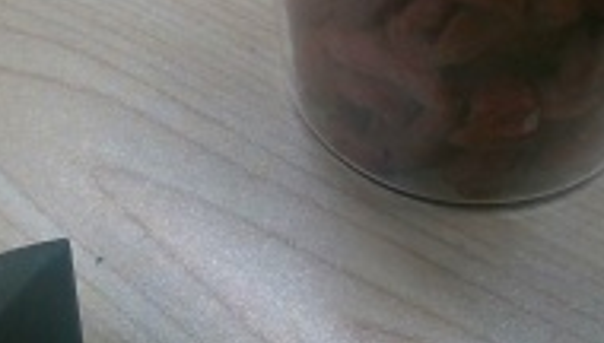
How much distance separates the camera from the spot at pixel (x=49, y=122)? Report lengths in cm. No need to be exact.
10 cm
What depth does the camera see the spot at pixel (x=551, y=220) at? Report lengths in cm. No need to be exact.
9 cm
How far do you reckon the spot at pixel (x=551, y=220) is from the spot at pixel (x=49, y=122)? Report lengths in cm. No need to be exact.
7 cm
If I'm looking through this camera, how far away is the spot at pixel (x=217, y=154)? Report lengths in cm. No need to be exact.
10 cm
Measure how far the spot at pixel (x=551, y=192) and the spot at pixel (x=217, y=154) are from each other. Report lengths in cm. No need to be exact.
4 cm
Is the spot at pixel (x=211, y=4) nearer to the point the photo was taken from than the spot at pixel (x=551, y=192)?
Nope
